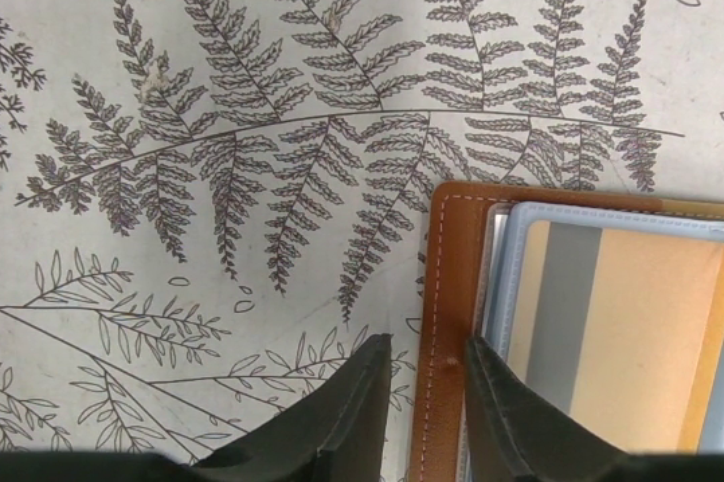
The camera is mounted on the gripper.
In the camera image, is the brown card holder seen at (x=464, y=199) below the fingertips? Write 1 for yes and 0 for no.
0.

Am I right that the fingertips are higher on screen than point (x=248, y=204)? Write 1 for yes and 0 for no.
0.

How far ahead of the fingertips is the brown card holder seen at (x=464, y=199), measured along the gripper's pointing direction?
About 2.7 centimeters.

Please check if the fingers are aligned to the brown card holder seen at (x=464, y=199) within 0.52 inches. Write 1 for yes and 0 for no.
0

